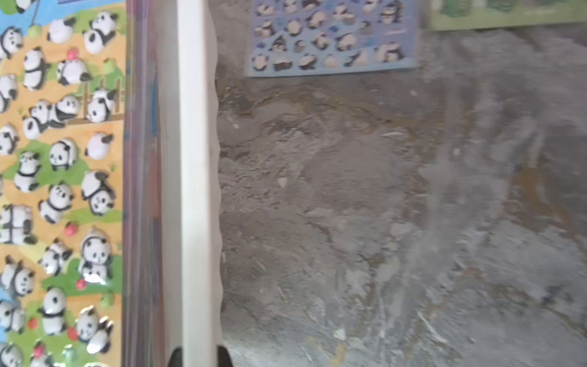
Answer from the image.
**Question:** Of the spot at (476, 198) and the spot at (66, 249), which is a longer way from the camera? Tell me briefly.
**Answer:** The spot at (476, 198).

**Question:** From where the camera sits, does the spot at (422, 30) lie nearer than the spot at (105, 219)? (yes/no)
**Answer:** no

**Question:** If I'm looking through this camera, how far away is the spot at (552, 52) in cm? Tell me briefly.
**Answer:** Looks like 21.7 cm.

